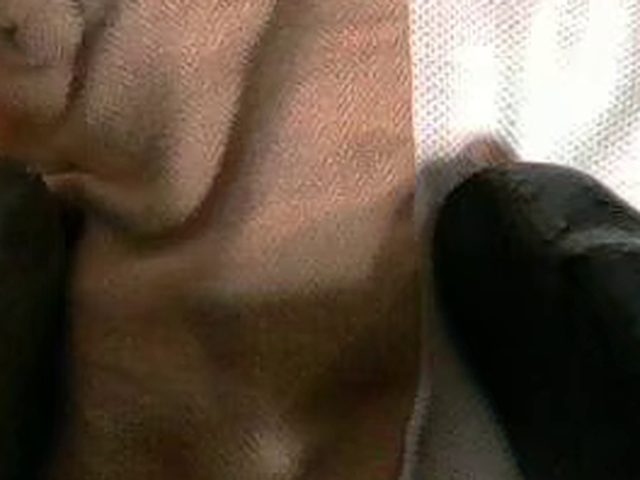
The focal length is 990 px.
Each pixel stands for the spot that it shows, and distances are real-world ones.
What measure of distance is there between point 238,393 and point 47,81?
3.9 centimetres

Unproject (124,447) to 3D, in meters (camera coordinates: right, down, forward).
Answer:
(-0.017, 0.018, 0.084)

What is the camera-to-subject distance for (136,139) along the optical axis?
9.6 cm

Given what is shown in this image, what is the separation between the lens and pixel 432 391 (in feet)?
0.310

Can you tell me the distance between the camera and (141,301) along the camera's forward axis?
0.088 m

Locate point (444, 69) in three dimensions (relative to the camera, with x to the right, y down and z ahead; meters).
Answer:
(0.013, -0.018, 0.103)

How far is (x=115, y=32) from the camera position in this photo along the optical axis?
0.097m

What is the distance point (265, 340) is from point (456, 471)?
2.0cm

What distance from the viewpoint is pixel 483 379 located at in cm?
9.4

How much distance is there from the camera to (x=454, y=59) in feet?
0.341

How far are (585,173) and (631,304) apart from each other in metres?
0.032

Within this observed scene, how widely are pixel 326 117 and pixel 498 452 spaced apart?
3.5 cm

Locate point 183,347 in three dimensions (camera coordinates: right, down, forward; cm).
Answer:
(-1.2, 0.9, 8.6)

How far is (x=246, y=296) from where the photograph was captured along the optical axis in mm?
89

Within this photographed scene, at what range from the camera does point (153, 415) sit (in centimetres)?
8.4

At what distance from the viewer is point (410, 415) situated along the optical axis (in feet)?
0.302
